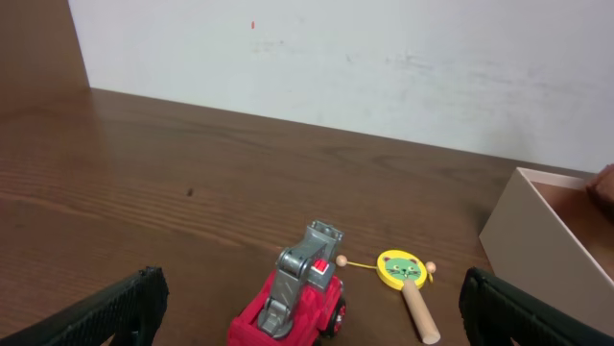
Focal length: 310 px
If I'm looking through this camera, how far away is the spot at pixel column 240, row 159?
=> 47.9 cm, roughly.
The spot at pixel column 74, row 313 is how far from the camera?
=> That's 6.6 cm.
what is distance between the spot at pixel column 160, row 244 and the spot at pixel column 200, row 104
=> Best guess: 39.1 cm.
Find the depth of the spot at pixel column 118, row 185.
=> Approximately 39.1 cm.
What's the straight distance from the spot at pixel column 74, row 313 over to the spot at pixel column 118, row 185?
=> The distance is about 37.7 cm.
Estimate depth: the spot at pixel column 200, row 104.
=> 63.7 cm from the camera.
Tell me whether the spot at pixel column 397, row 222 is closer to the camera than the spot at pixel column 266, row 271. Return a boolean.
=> false
